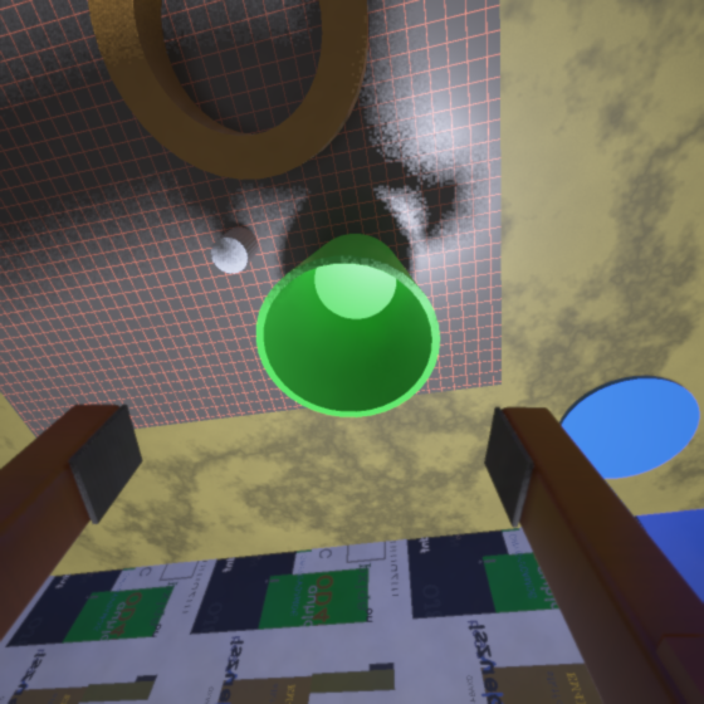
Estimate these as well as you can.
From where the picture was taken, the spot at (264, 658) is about 54 centimetres away.
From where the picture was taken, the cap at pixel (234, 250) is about 21 centimetres away.
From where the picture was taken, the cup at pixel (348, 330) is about 23 centimetres away.
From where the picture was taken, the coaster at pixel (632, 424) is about 27 centimetres away.
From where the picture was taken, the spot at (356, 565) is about 63 centimetres away.
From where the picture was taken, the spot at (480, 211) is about 21 centimetres away.
